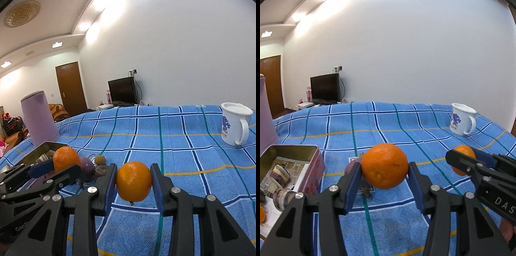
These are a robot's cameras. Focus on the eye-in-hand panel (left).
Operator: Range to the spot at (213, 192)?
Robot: Around 13.8 centimeters
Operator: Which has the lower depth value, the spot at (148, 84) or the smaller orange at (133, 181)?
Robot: The smaller orange at (133, 181)
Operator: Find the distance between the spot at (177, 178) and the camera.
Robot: Around 19.1 centimeters
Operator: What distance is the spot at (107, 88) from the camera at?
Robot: Around 275.3 centimeters
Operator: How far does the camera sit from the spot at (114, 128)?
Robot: Around 42.2 centimeters
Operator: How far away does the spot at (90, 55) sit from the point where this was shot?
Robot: Around 292.8 centimeters
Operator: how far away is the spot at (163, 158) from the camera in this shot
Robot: Around 25.2 centimeters
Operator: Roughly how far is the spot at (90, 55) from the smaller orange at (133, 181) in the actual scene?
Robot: Around 371.5 centimeters
